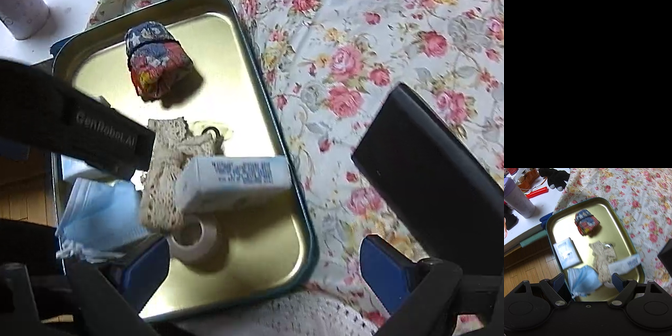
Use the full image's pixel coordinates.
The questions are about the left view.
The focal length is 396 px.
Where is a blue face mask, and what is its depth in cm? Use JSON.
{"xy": [99, 214], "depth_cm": 28.5}
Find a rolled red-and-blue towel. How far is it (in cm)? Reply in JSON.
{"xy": [155, 61], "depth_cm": 32.8}
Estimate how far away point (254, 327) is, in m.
0.250
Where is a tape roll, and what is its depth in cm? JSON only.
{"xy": [198, 236], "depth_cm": 30.0}
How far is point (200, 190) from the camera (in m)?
0.253
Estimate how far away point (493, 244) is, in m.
0.182
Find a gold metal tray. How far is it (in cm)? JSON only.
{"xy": [263, 266], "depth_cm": 29.5}
